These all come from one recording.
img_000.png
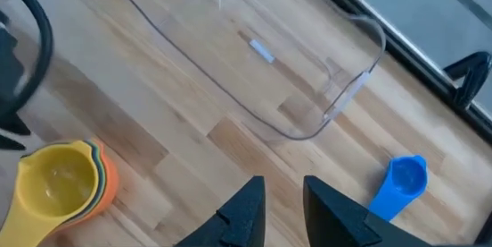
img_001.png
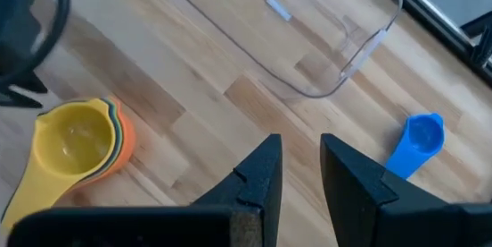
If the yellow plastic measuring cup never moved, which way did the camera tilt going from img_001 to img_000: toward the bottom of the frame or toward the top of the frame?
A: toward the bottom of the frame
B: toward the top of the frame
B

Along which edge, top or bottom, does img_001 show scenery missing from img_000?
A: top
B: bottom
B

